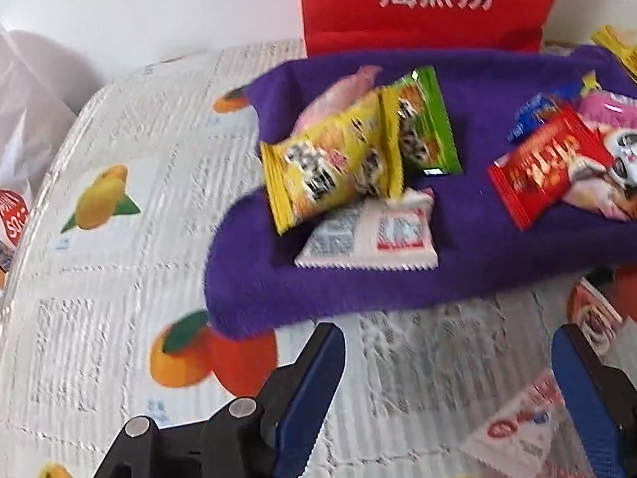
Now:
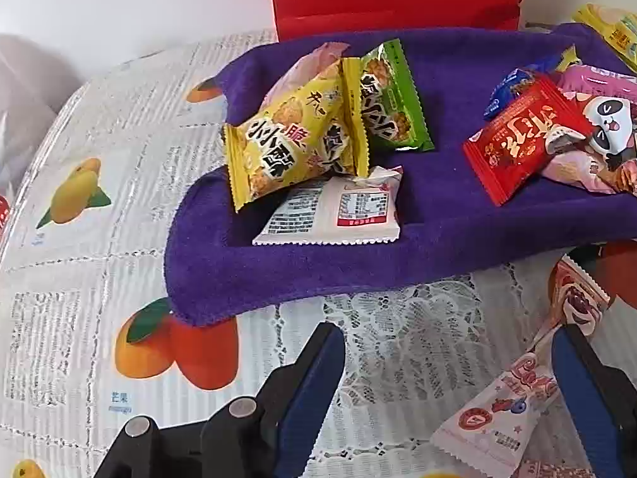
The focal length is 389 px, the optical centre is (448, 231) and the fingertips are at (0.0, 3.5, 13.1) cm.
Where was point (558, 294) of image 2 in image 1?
[576, 315]
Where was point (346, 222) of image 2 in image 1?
[386, 247]
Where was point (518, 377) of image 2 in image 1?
[540, 392]
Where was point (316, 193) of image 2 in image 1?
[354, 215]
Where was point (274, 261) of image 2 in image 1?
[317, 282]
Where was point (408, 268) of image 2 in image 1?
[443, 291]
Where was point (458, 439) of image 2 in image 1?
[486, 447]
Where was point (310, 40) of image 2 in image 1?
[341, 59]
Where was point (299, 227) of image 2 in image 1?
[339, 249]
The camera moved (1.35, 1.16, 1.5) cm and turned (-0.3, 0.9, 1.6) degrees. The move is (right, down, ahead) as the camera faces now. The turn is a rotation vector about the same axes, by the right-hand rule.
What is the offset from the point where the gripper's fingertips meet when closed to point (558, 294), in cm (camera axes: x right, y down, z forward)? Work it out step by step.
In image 1: (576, 315)
Lens distortion: too large to triangulate
Estimated depth ≈ 19.4 cm
Right of the camera ≈ 5.7 cm
Down from the camera ≈ 3.3 cm
From the fingertips = (right, down, depth) - fingertips = (5.7, 3.3, 19.4) - (0.0, 3.5, 13.1) = (5.7, -0.2, 6.3) cm
Between the fingers? no
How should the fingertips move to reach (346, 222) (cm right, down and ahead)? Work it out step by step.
In image 1: (386, 247)
Lens distortion: small
Without the rotation = (386, 247) rotated by (0.3, -0.9, -1.6) degrees = (380, 247)
Disparity in x = 380 - 346 = 34 px
Pixels from centre = 380 - 448 = -68 px
Depth = (focal length · move right - pixels from centre · move ahead) / disparity = (389 · 1.35 - (-68) · 1.5) / 34 = (525.15 - (-102)) / 34 = 627.15 / 34 = 18.4 cm
Right of the camera = (x - centre x) · depth / focal length = (346 - 448) · 18.4 / 389 = -4.8 cm
Down from the camera = (y - centre y) · depth / focal length = (222 - 231) · 18.4 / 389 = -0.4 cm
From the fingertips = (right, down, depth) - fingertips = (-4.8, -0.4, 18.4) - (0.0, 3.5, 13.1) = (-4.8, -3.9, 5.3) cm
Between the fingers? no
